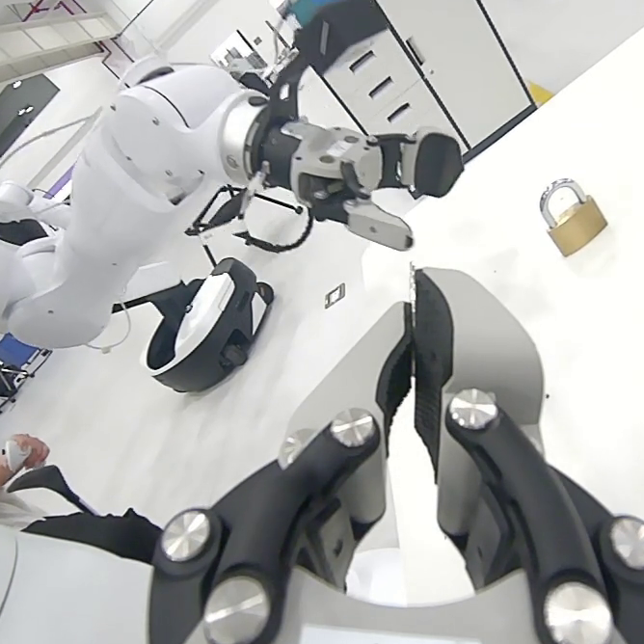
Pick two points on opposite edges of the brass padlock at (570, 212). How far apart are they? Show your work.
True size ≈ 3.9 cm
Opposite edges: (549, 228), (590, 199)
Size in the image = √((590 − 549)² + (228 − 199)²) = 50 px
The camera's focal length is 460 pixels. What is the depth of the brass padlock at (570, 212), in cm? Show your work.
Distance from the camera = focal length × true size / size in the image = 460 × 3.9 / 50 = 35.9 cm
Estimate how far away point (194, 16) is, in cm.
538.0
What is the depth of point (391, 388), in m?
0.105
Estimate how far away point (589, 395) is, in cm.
28.9
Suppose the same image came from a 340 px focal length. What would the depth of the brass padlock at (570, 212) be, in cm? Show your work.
Distance from the camera = focal length × true size / size in the image = 340 × 3.9 / 50 = 26.5 cm
